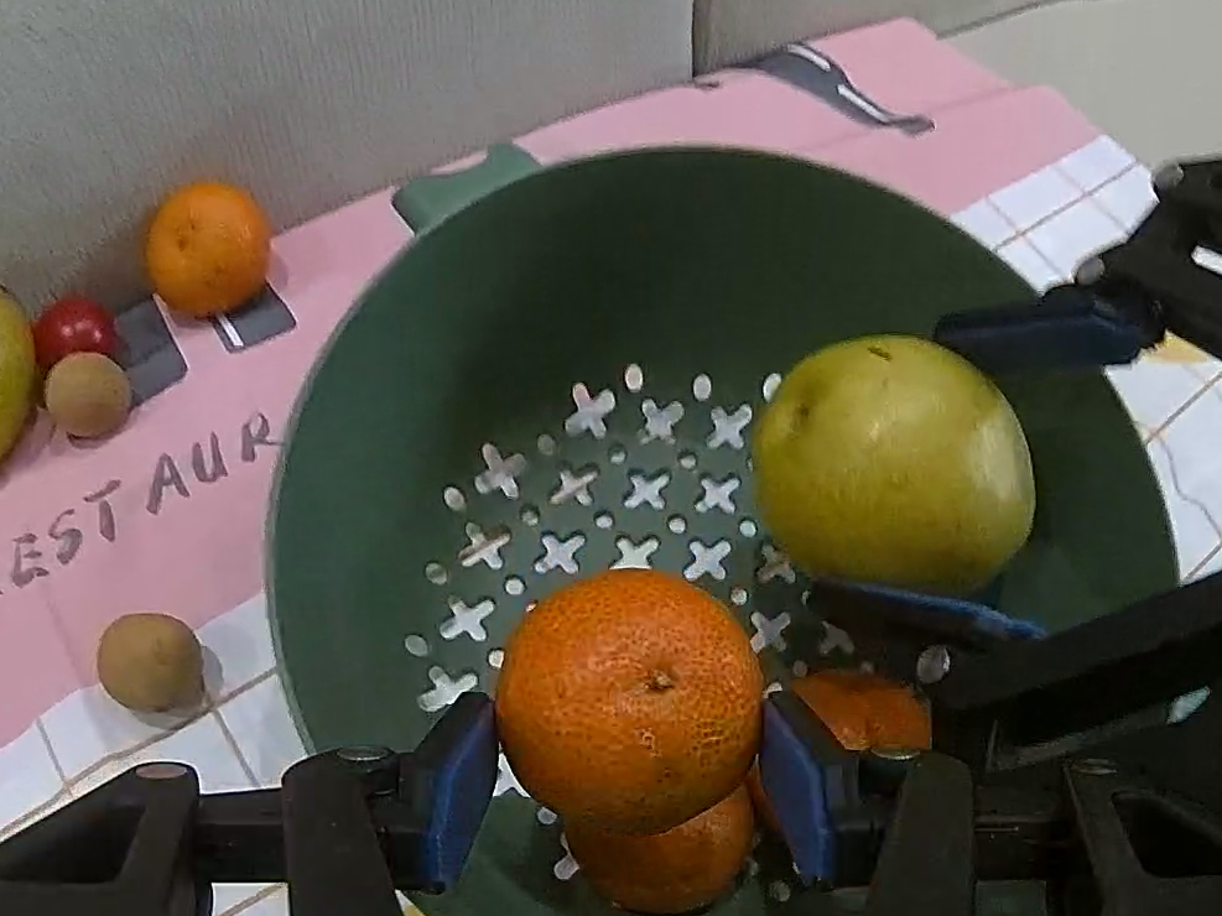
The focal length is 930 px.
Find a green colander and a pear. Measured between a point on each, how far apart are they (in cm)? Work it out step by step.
Green colander: at (533, 409), depth ≈ 26.0 cm
Pear: at (890, 453), depth ≈ 18.7 cm
Offset across the image ≈ 8.3 cm
Depth offset = 26.0 - 18.7 = 7.3 cm
Distance = sqrt(offset across the image^2 + depth offset^2) = sqrt(8.3^2 + 7.3^2) = 11.1 cm
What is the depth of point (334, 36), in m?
0.286
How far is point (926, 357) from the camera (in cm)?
19.6
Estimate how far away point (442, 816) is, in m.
0.107
